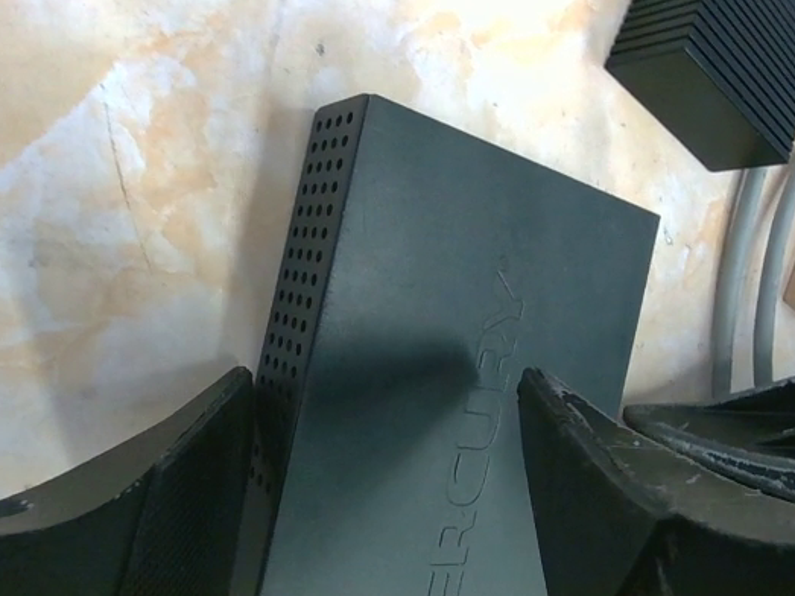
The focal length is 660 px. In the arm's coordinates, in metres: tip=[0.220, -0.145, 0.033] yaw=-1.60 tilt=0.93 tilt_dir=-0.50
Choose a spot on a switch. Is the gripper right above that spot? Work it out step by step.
Switch: at (450, 317)
Where the gripper would land: (390, 386)
Gap right in the image ~ 0.013 m
Gap up in the image ~ 0.016 m
Image right, in the arm's axes = (cos(yaw), sin(yaw)) = (cos(-1.60), sin(-1.60)) = (-0.029, -1.000)
Image up, in the arm's axes = (-sin(yaw), cos(yaw)) = (1.000, -0.029)
Move = gap right * image right + gap up * image up = 0.013 * (-0.029, -1.000) + 0.016 * (1.000, -0.029) = (0.016, -0.013) m
Goal = tip + move = (0.220, -0.145) + (0.016, -0.013) = (0.236, -0.158) m
Length of the move = sqrt(0.016**2 + (-0.013)**2) = 0.021 m
Lined up (within 0.02 m)? 0.021 >= 0.02, so no
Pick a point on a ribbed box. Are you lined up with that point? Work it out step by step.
Ribbed box: at (733, 28)
Where the gripper would land: (390, 386)
Gap right in the image ~ 0.113 m
Gap up in the image ~ 0.097 m
Image right, in the arm's axes = (cos(yaw), sin(yaw)) = (cos(-1.60), sin(-1.60)) = (-0.029, -1.000)
Image up, in the arm's axes = (-sin(yaw), cos(yaw)) = (1.000, -0.029)
Move = gap right * image right + gap up * image up = 0.113 * (-0.029, -1.000) + 0.097 * (1.000, -0.029) = (0.094, -0.116) m
Goal = tip + move = (0.220, -0.145) + (0.094, -0.116) = (0.314, -0.261) m
Length of the move = sqrt(0.094**2 + (-0.116)**2) = 0.149 m
Lined up (within 0.02 m)? 0.149 >= 0.02, so no
